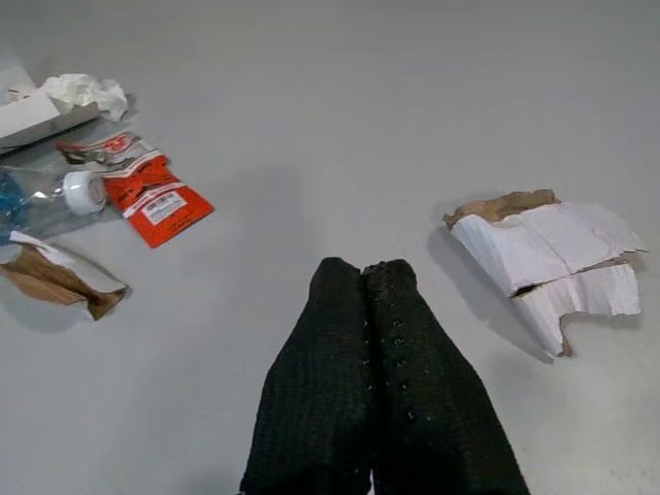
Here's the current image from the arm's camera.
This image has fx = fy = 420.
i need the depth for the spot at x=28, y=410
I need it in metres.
~0.209 metres
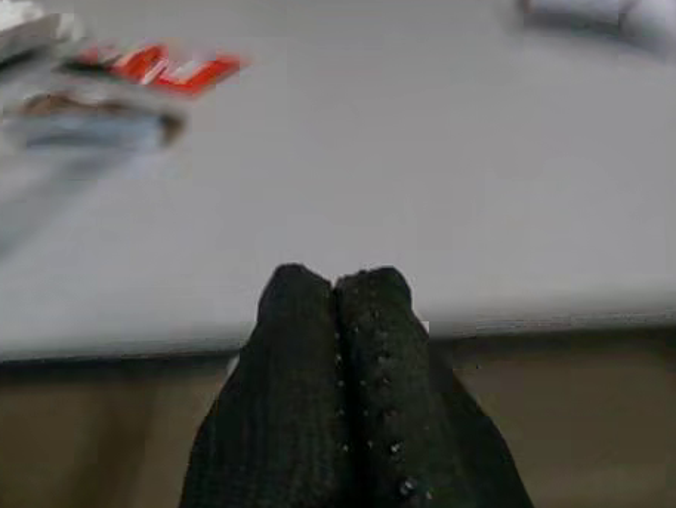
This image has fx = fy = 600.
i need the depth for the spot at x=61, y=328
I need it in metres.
~0.185 metres
